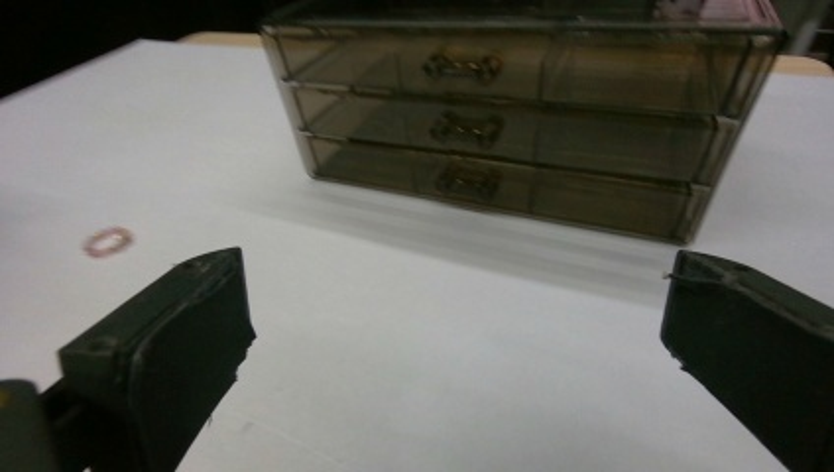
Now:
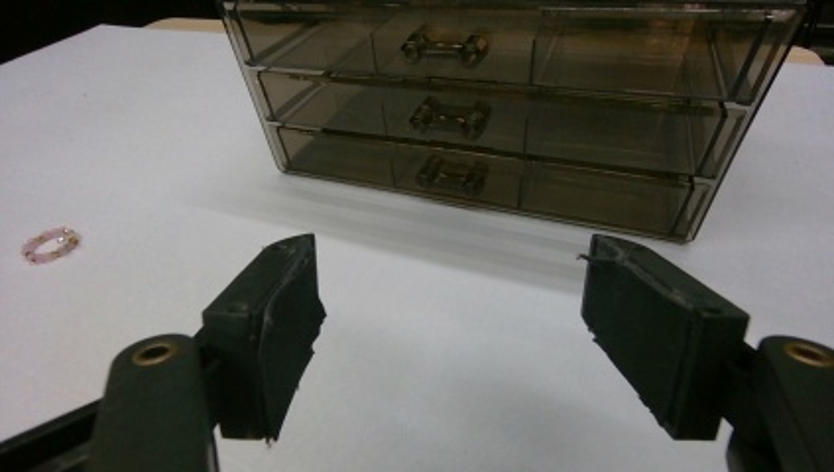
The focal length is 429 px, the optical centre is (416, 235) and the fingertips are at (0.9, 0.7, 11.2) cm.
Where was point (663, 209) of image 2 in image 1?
[665, 214]
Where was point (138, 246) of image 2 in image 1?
[184, 244]
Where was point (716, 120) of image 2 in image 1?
[710, 133]
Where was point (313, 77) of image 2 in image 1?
[341, 92]
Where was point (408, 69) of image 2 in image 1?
[428, 86]
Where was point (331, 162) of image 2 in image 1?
[357, 169]
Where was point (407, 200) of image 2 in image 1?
[427, 204]
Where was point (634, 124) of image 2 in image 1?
[636, 136]
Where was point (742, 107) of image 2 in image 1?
[731, 120]
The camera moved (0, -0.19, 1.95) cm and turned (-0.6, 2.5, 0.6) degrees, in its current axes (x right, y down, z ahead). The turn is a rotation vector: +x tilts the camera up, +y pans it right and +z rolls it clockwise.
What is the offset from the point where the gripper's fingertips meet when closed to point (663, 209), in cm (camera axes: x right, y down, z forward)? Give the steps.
Same point in image 1: (665, 214)
Lens distortion: small
With the camera's turn undone = (665, 214) rotated by (0.6, -2.5, -0.6) degrees = (640, 208)
Disparity in x = 640 − 663 = -23 px
Pixels from centre = 640 − 416 = 224 px
Depth = (focal length × move right − pixels from centre × move ahead) / disparity = (429 × 0 − 224 × 1.95) / (-23) = (0 − 436.8) / (-23) = -436.8 / (-23) = 19.0 cm
Right of the camera ≈ 11.1 cm
Down from the camera ≈ -1.2 cm
Offset = (right, down, depth) − fingertips = (11.1, -1.2, 19.0) − (0.9, 0.7, 11.2) = (10.2, -1.9, 7.8) cm
Between the fingers? no
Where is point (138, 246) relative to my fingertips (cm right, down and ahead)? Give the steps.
Same point in image 1: (184, 244)
Lens distortion: small
With the camera's turn undone = (184, 244) rotated by (0.6, -2.5, -0.6) degrees = (159, 242)
Disparity in x = 159 − 138 = 21 px
Pixels from centre = 159 − 416 = -257 px
Depth = (focal length × move right − pixels from centre × move ahead) / disparity = (429 × 0 − (-257) × 1.95) / 21 = (0 − (-501.15)) / 21 = 501.15 / 21 = 23.9 cm
Right of the camera = (x − centre x) × depth / focal length = (138 − 416) × 23.9 / 429 = -15.5 cm
Down from the camera = (y − centre y) × depth / focal length = (246 − 235) × 23.9 / 429 = 0.6 cm
Offset = (right, down, depth) − fingertips = (-15.5, 0.6, 23.9) − (0.9, 0.7, 11.2) = (-16.4, -0.1, 12.7) cm
Between the fingers? no
